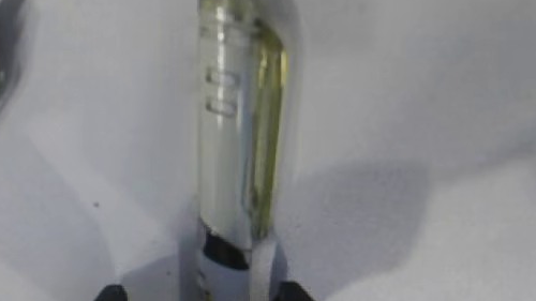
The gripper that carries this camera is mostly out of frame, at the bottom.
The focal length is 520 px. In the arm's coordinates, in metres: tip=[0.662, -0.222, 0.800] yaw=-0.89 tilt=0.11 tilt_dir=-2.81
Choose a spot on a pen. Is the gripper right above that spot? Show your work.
Pen: pixel (241, 54)
Spot straight below the gripper: (197, 298)
Error right in the image ≈ 0.008 m
Error up in the image ≈ 0.058 m
Image right, in the arm's axes = (cos(yaw), sin(yaw)) = (cos(-0.89), sin(-0.89)) = (0.629, -0.777)
Image up, in the arm's axes = (-sin(yaw), cos(yaw)) = (0.777, 0.629)
Move = error right · image right + error up · image up = 0.008 · (0.629, -0.777) + 0.058 · (0.777, 0.629) = (0.050, 0.030) m
Target = tip + move = (0.662, -0.222) + (0.050, 0.030) = (0.712, -0.192) m
Length of the move = √(0.050² + 0.030²) = 0.058 m
Lined up (within 0.02 m)? 0.058 ≥ 0.02, so no
